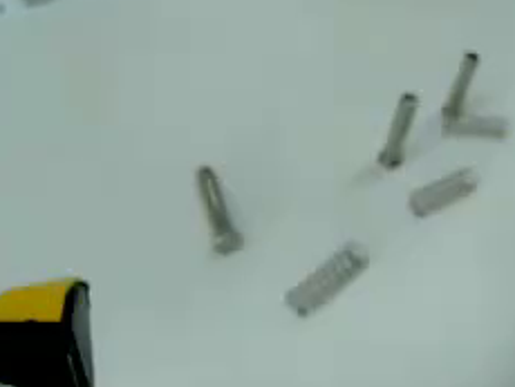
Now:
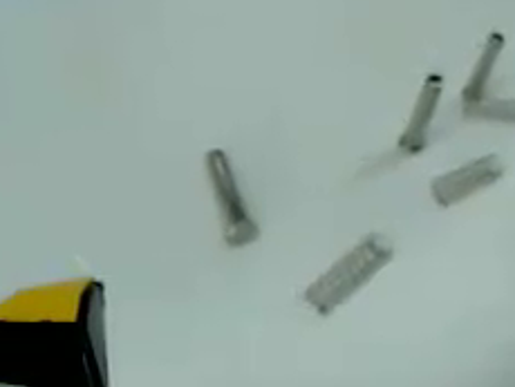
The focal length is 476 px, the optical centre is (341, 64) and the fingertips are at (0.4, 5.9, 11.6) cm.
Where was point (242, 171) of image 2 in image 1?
[228, 185]
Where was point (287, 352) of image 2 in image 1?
[272, 357]
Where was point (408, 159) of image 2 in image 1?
[388, 173]
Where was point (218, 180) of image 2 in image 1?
[207, 195]
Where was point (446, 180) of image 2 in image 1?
[424, 192]
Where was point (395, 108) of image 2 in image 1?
[375, 126]
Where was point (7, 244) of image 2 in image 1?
[5, 255]
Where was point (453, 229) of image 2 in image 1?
[430, 238]
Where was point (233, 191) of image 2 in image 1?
[220, 204]
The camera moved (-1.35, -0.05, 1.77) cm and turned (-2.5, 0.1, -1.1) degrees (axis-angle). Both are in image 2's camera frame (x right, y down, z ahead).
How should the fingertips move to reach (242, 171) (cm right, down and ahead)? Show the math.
Same point in image 1: (228, 185)
Lens distortion: too large to triangulate
Estimated depth ≈ 27.0 cm
Right of the camera ≈ -5.8 cm
Down from the camera ≈ 6.3 cm
From the fingertips = (right, down, depth) − fingertips = (-5.8, 6.3, 27.0) − (0.4, 5.9, 11.6) = (-6.2, 0.4, 15.4) cm
If I closed now, would that point be between the fingertips? no
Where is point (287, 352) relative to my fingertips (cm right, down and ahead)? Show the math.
Same point in image 1: (272, 357)
Lens distortion: too large to triangulate
Estimated depth ≈ 19.1 cm
Right of the camera ≈ -2.5 cm
Down from the camera ≈ 13.4 cm
From the fingertips = (right, down, depth) − fingertips = (-2.5, 13.4, 19.1) − (0.4, 5.9, 11.6) = (-2.9, 7.5, 7.5) cm
If I closed now, would that point be between the fingertips? no
